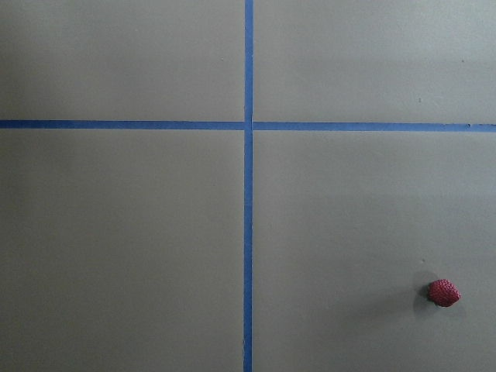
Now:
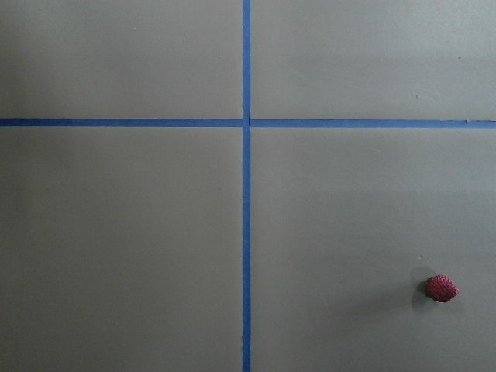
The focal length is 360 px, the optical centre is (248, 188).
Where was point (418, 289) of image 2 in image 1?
[420, 293]
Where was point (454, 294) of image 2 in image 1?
[456, 298]
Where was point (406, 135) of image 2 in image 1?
[409, 138]
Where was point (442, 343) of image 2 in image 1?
[444, 347]
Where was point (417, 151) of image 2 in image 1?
[419, 155]
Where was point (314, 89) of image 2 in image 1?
[316, 92]
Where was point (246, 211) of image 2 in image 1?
[248, 215]
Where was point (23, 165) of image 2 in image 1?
[23, 167]
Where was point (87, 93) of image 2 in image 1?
[89, 95]
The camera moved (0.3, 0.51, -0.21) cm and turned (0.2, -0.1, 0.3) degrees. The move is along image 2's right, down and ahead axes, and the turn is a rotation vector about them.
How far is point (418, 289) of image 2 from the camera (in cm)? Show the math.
Match in image 1: (420, 293)
Lens distortion: small
Without the rotation = (420, 293) rotated by (-0.2, 0.1, -0.3) degrees = (422, 294)
Parallax in y = 294 − 289 = 5 px, too small to triangulate
Depth ≈ 42.3 cm
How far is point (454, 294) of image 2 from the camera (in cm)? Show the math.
Match in image 1: (456, 298)
Lens distortion: small
Without the rotation = (456, 298) rotated by (-0.2, 0.1, -0.3) degrees = (458, 298)
Parallax in x = 458 − 454 = 4 px, too small to triangulate
Depth ≈ 39.0 cm
